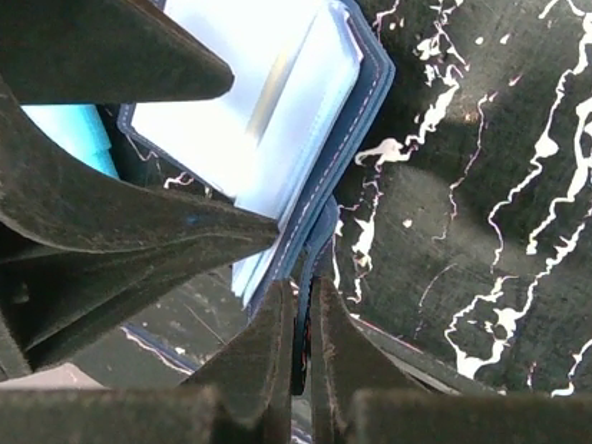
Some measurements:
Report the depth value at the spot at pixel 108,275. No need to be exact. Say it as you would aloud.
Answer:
one hundred thirty-nine millimetres
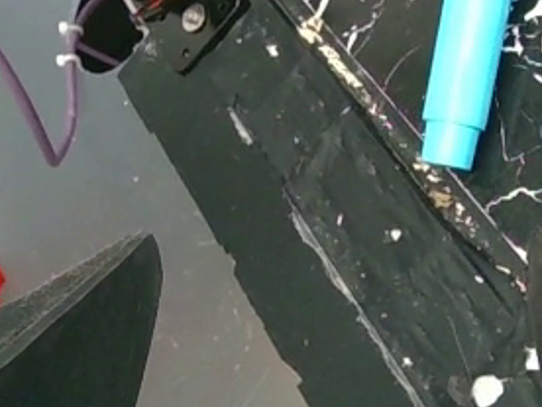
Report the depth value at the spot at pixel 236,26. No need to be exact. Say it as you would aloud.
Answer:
five hundred two millimetres
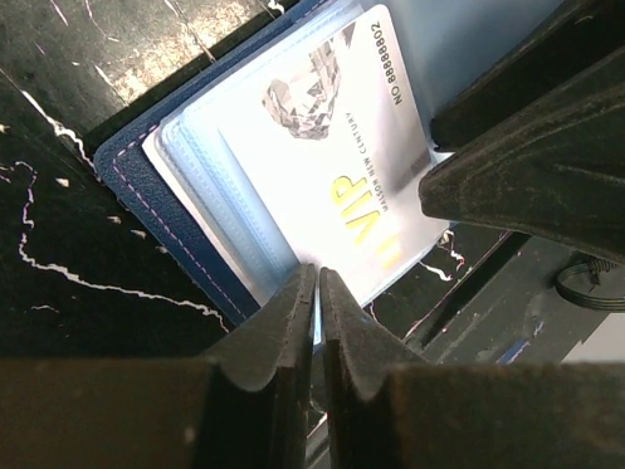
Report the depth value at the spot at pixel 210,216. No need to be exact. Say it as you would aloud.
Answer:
one hundred twenty-seven millimetres
